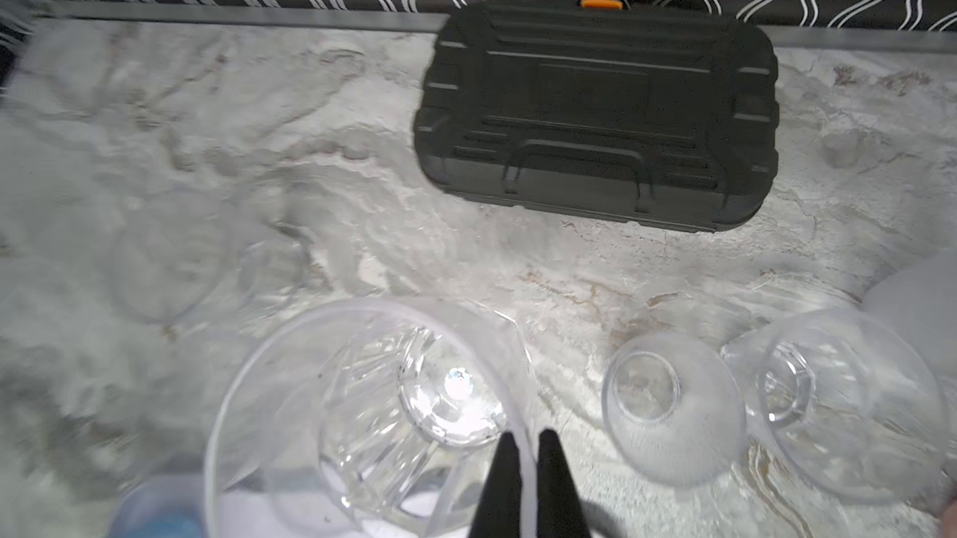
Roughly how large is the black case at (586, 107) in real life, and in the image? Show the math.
True size ≈ 24.2 cm
Opposite edges: (423, 87), (774, 131)
Size in the image = sqrt((774 - 423)^2 + (131 - 87)^2) = 354 px
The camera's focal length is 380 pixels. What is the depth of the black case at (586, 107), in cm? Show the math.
Depth = focal length * true size / size in the image = 380 * 24.2 / 354 = 26.0 cm
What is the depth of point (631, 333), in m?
0.29
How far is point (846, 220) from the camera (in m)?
0.29
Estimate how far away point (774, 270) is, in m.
0.29
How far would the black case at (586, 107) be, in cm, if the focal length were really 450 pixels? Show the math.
Depth = focal length * true size / size in the image = 450 * 24.2 / 354 = 30.8 cm
